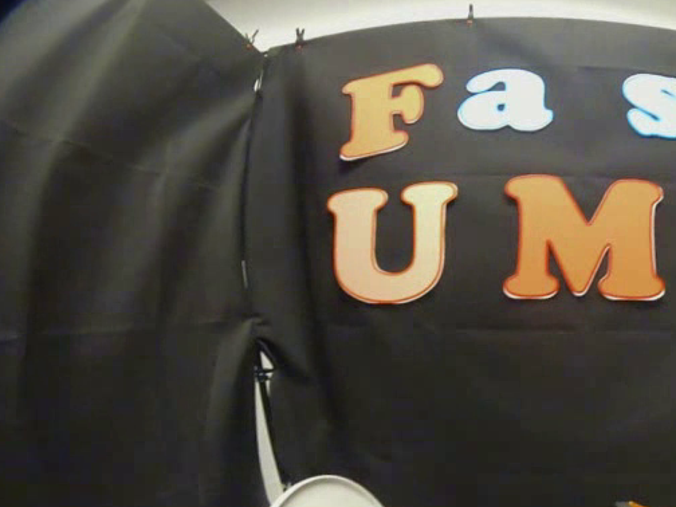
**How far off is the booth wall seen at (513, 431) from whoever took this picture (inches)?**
roughly 38.0 inches

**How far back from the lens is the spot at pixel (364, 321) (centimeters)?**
roughly 119.9 centimeters

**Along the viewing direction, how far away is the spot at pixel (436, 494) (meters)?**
roughly 1.055 meters

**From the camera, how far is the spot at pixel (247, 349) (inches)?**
roughly 49.6 inches

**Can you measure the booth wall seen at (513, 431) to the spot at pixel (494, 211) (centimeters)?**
roughly 66.3 centimeters

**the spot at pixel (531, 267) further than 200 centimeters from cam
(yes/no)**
no

